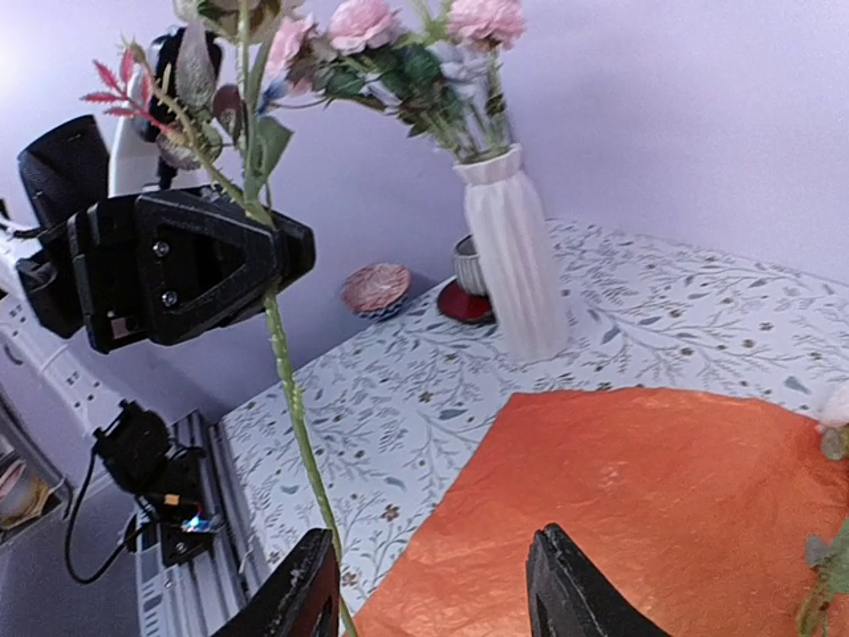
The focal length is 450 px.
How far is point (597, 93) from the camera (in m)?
0.607
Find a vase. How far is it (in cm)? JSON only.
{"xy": [506, 218], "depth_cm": 42.9}
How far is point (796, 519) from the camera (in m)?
0.237
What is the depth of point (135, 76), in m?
0.149
